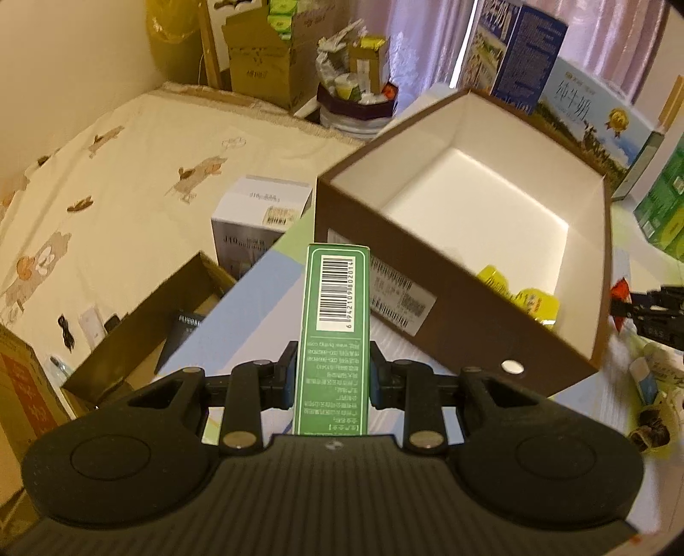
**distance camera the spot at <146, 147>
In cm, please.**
88.3 cm

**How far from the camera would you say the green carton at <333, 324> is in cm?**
13.3 cm

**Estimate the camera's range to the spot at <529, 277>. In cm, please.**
34.1 cm

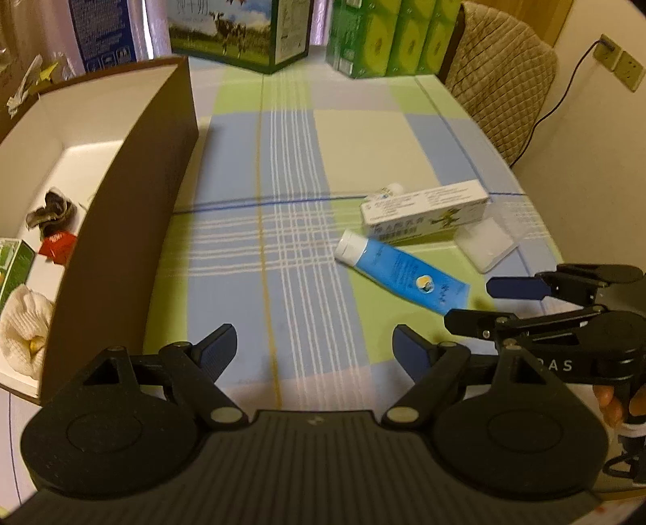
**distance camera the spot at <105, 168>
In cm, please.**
31.3 cm

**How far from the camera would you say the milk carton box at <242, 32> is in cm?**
39.2 cm

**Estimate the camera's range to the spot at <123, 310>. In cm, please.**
18.6 cm

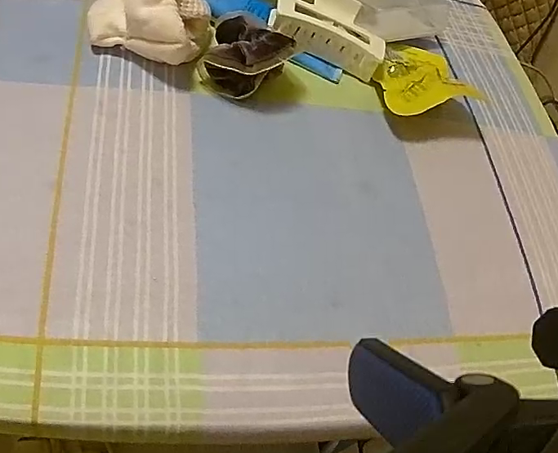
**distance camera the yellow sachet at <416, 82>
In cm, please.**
42.7 cm

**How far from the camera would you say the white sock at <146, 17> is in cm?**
35.5 cm

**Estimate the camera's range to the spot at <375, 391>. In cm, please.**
12.8 cm

